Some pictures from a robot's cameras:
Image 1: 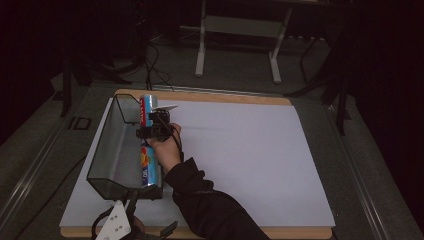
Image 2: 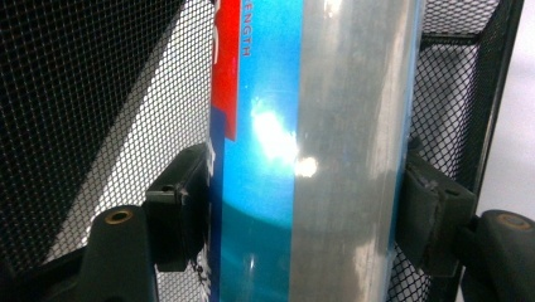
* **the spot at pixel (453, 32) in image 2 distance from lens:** 6.0in
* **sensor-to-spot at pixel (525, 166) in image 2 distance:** 5.3in
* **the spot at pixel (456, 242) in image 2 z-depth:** 2.8in
